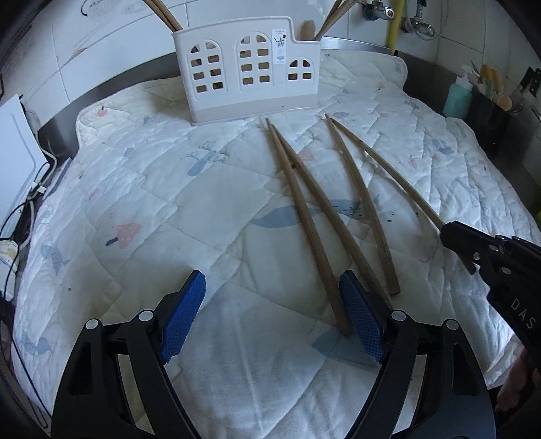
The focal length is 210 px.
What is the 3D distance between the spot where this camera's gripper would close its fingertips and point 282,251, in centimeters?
1.5

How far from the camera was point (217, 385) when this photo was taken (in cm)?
8.1

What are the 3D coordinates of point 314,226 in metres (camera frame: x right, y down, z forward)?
(0.029, 0.006, 0.142)

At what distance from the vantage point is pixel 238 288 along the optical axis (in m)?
0.119

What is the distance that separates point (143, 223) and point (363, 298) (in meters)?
0.168

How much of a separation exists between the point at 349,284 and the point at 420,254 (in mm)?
71

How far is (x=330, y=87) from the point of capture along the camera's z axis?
1.147ft

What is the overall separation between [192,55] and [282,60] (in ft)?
0.379

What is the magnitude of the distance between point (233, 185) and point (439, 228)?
0.589ft

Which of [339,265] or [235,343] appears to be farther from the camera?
[339,265]

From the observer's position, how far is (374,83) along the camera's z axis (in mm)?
367

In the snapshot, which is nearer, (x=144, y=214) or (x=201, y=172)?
(x=144, y=214)

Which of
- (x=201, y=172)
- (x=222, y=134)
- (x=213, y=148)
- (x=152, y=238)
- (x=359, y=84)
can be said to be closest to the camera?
(x=152, y=238)

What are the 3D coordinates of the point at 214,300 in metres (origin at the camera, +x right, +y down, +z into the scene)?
(-0.035, 0.049, 0.114)

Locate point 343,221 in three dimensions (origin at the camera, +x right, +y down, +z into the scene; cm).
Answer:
(5.1, 0.2, 14.4)

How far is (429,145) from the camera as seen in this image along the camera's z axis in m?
0.215

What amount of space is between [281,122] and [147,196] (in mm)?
180

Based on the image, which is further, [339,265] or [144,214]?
[144,214]

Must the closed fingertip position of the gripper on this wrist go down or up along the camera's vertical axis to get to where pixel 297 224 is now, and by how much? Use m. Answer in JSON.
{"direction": "up", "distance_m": 0.030}

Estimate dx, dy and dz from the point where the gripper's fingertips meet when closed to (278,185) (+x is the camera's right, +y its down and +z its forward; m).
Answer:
(0.005, -0.062, 0.041)

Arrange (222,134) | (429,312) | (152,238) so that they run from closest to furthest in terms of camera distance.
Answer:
1. (429,312)
2. (152,238)
3. (222,134)

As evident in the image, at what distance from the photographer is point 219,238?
5.57 inches

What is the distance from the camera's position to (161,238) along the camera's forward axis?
14.2cm

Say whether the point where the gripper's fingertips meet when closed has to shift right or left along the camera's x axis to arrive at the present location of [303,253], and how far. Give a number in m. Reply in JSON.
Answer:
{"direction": "right", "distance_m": 0.020}

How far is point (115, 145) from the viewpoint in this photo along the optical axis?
259mm

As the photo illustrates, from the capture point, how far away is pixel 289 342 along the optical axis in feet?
0.318

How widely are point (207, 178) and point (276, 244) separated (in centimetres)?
9.4
